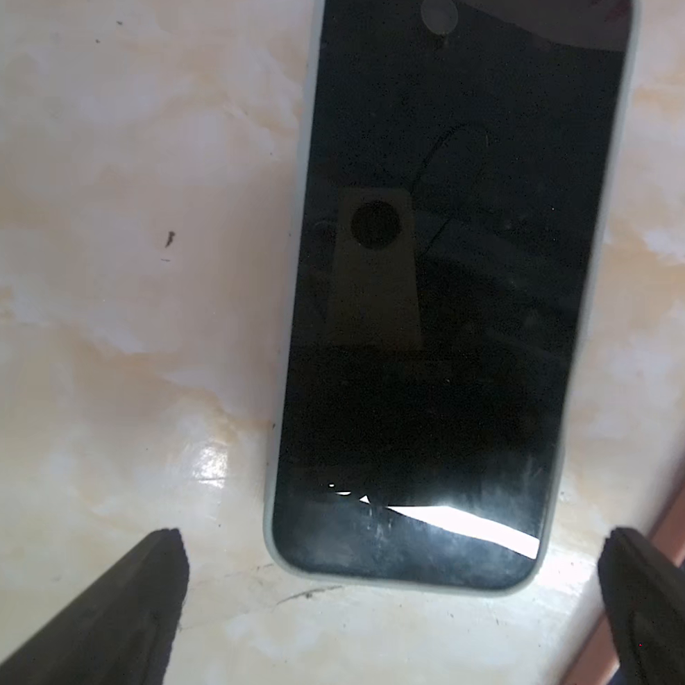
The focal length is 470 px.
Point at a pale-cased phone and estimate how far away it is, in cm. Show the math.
Location: (453, 241)
Edges: (293, 236), (592, 270)
Size in pixels = sqrt((592 - 293)^2 + (270 - 236)^2) = 301 px
True size: about 7.3 cm
Distance = focal length * true size / size in pixels = 470 * 7.3 / 301 = 11.4 cm
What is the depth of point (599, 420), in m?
0.13
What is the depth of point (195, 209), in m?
0.12
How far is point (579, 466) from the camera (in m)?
0.13
